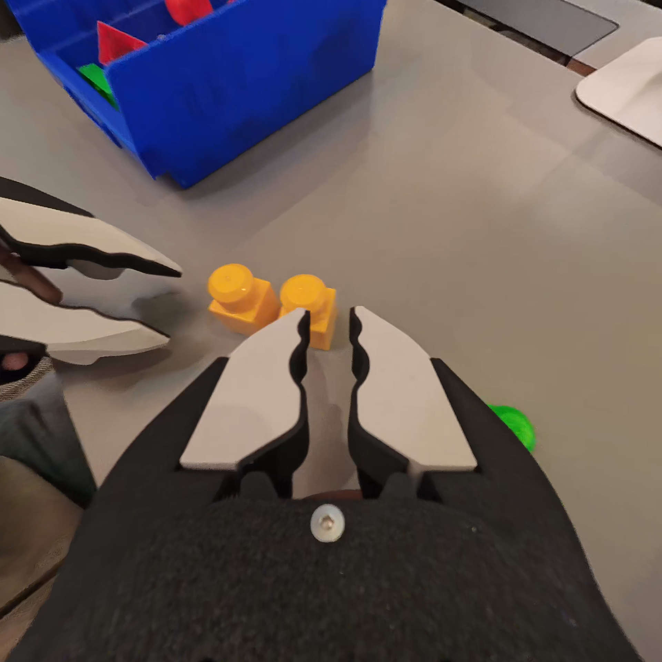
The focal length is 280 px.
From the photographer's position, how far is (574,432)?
7.04 inches

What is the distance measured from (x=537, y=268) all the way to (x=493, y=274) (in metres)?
0.035

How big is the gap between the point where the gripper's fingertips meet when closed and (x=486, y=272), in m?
0.154

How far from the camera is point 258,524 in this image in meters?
0.049

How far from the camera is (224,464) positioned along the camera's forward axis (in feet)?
0.204

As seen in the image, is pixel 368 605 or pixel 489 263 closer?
pixel 368 605

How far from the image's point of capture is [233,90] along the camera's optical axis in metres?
0.233

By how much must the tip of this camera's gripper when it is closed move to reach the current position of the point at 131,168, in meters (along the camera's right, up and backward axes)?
(-0.204, 0.157, -0.141)

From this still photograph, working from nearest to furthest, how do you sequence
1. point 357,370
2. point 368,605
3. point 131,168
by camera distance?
point 368,605
point 357,370
point 131,168

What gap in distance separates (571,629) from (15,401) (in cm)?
55.0

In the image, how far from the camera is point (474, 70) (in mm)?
318

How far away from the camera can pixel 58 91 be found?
33.7 cm

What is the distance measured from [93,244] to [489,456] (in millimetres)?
223

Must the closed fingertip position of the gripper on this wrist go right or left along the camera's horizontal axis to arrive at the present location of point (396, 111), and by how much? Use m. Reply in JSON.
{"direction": "right", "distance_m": 0.071}

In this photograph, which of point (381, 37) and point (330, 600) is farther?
point (381, 37)

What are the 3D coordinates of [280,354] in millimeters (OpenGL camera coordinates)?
(-17, -8, -95)

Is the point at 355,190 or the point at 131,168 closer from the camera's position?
the point at 355,190

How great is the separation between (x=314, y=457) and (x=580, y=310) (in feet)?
0.731

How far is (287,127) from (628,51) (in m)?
0.390

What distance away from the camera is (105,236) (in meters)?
0.173

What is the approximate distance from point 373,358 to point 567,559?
60mm

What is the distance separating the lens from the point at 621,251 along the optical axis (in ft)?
0.737

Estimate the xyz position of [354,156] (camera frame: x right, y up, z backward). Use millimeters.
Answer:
(23, 175, -278)

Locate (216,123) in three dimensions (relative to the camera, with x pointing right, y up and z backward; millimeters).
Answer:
(-101, 182, -244)

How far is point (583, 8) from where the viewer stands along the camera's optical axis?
35.2cm

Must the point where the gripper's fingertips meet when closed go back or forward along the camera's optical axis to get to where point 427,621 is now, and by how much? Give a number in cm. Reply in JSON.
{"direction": "back", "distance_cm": 10.5}

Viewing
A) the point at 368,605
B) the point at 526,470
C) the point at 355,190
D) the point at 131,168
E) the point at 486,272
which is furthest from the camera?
the point at 131,168
